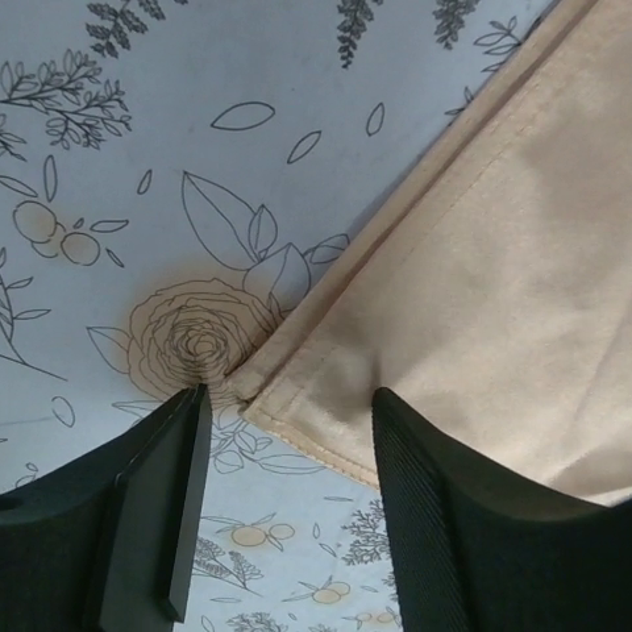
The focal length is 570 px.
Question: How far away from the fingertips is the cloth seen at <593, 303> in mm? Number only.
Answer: 81

